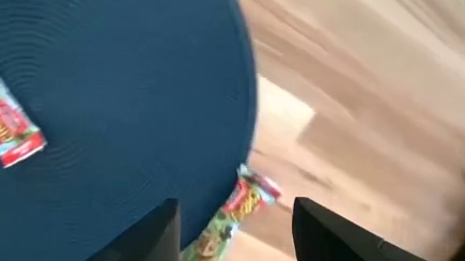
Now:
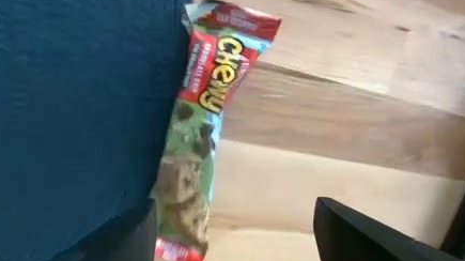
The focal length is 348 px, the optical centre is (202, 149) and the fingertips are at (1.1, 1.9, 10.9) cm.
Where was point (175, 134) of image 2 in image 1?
[213, 224]
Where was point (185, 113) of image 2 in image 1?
[221, 217]
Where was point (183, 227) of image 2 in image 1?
out of view
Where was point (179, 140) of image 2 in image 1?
[214, 227]
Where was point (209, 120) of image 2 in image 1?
[232, 224]
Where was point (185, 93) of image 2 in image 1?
[225, 208]
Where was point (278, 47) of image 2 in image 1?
[279, 202]
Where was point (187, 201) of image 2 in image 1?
[207, 257]
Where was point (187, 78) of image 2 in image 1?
[229, 200]
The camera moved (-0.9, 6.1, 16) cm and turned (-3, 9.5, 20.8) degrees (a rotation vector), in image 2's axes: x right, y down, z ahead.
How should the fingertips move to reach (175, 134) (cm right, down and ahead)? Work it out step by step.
In image 1: (213, 224)
Lens distortion: small
With the camera's turn undone = (213, 224) rotated by (3, -9.5, -20.8) degrees = (179, 207)
Shift in y = 207 − 134 = 73 px
Pixels from centre = 207 − 149 = 58 px
Depth = (focal length × move down − pixels from centre × move ahead) ÷ shift = (348 × 6.1 − 58 × 16) ÷ 73 = (2122.8 − 928) ÷ 73 = 1194.8 ÷ 73 = 16.4 cm
Right of the camera = (x − centre x) × depth ÷ focal length = (175 − 202) × 16.4 ÷ 348 = -1.3 cm
Down from the camera = (y − centre y) × depth ÷ focal length = (134 − 149) × 16.4 ÷ 348 = -0.7 cm
From the fingertips = (right, down, depth) − fingertips = (-1.3, -0.7, 16.4) − (1.1, 1.9, 10.9) = (-2.4, -2.6, 5.5) cm
Would closing now pinch that exact spot? no
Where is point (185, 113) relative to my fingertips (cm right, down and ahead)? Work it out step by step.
In image 1: (221, 217)
Lens distortion: small
With the camera's turn undone = (221, 217) rotated by (3, -9.5, -20.8) degrees = (184, 198)
Shift in y = 198 − 113 = 85 px
Pixels from centre = 198 − 149 = 49 px
Depth = (focal length × move down − pixels from centre × move ahead) ÷ shift = (348 × 6.1 − 49 × 16) ÷ 85 = (2122.8 − 784) ÷ 85 = 1338.8 ÷ 85 = 15.8 cm
Right of the camera = (x − centre x) × depth ÷ focal length = (185 − 202) × 15.8 ÷ 348 = -0.8 cm
Down from the camera = (y − centre y) × depth ÷ focal length = (113 − 149) × 15.8 ÷ 348 = -1.6 cm
From the fingertips = (right, down, depth) − fingertips = (-0.8, -1.6, 15.8) − (1.1, 1.9, 10.9) = (-1.9, -3.5, 4.9) cm
Would closing now pinch that exact spot? no
